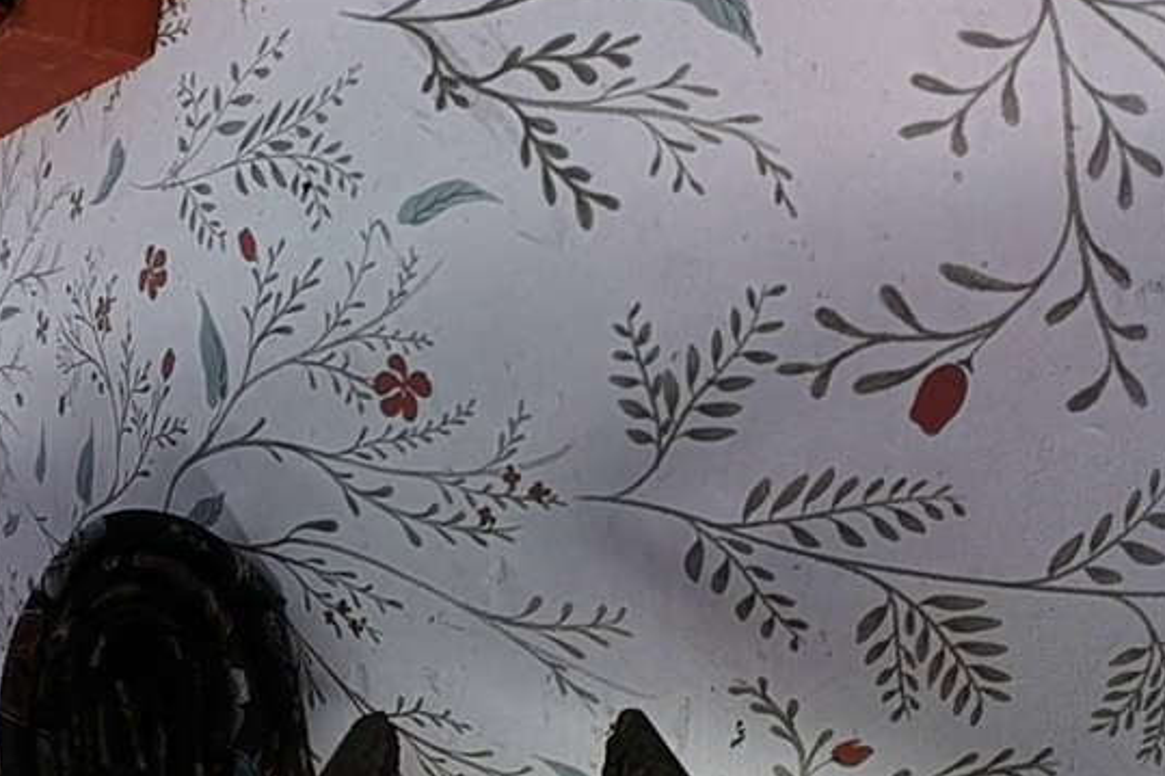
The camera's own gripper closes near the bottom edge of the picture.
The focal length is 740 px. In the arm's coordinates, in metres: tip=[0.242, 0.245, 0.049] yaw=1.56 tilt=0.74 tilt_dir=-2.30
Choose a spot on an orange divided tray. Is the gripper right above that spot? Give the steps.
Orange divided tray: pixel (81, 29)
Going straight down, the gripper lands at: (620, 651)
Error right in the image ~ -0.153 m
Error up in the image ~ 0.159 m
Image right, in the arm's axes = (cos(yaw), sin(yaw)) = (cos(1.56), sin(1.56)) = (0.011, 1.000)
Image up, in the arm's axes = (-sin(yaw), cos(yaw)) = (-1.000, 0.011)
Move = error right * image right + error up * image up = -0.153 * (0.011, 1.000) + 0.159 * (-1.000, 0.011) = (-0.161, -0.151) m
Goal = tip + move = (0.242, 0.245) + (-0.161, -0.151) = (0.081, 0.094) m
Distance to move = sqrt((-0.161)**2 + (-0.151)**2) = 0.221 m
Lined up (within 0.02 m)? 0.221 >= 0.02, so no
